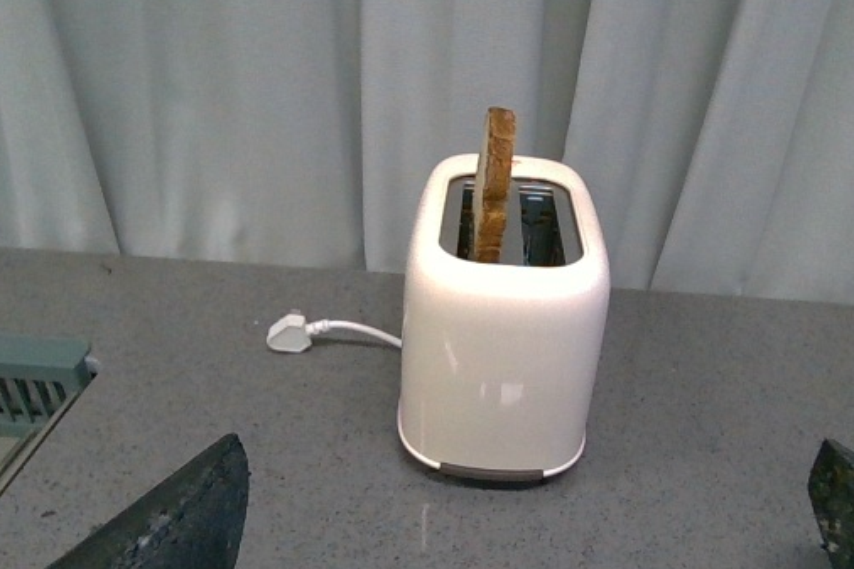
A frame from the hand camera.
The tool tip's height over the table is 28.0 centimetres.
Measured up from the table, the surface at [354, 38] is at 23.4 centimetres.
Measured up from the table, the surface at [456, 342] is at 12.2 centimetres.
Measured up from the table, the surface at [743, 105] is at 20.3 centimetres.
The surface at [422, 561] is 0.0 centimetres above the table.
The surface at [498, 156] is 22.6 centimetres above the table.
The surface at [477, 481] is 0.0 centimetres above the table.
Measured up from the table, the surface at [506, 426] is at 6.0 centimetres.
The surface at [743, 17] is 27.5 centimetres above the table.
